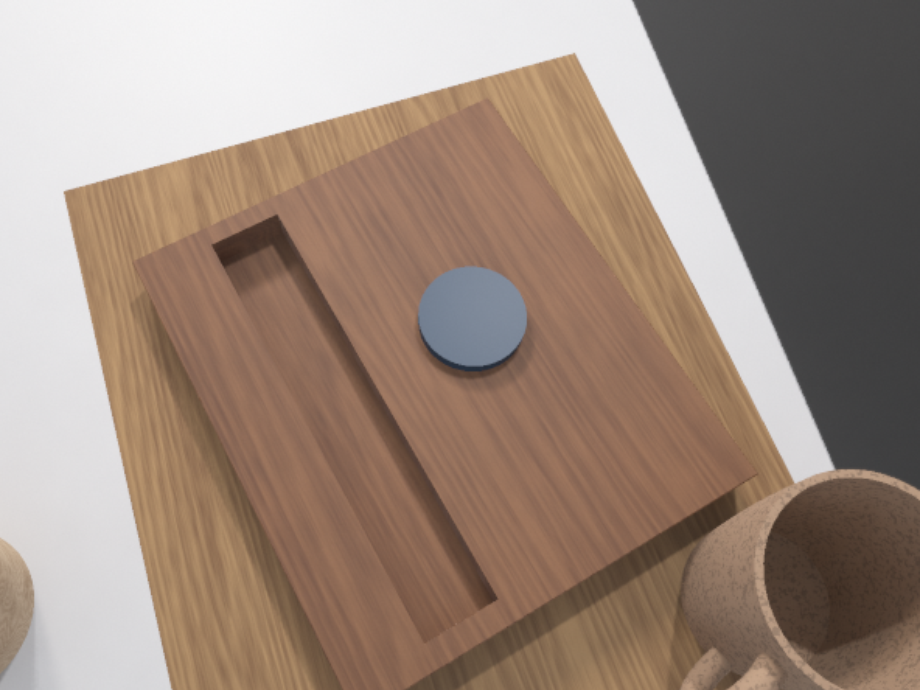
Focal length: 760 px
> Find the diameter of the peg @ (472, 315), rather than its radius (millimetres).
46mm
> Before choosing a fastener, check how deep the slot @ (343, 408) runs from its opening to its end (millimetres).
16mm
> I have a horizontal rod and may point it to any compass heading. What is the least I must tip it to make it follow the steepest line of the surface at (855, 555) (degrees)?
86°
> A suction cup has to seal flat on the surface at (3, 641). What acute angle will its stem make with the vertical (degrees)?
86°
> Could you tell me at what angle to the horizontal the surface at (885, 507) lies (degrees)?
88°
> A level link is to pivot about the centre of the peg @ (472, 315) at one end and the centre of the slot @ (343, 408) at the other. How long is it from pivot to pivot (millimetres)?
67mm
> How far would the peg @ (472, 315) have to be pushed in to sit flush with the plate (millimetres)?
7mm
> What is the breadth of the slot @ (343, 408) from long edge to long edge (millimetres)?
33mm
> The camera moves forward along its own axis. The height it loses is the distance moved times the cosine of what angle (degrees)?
22°
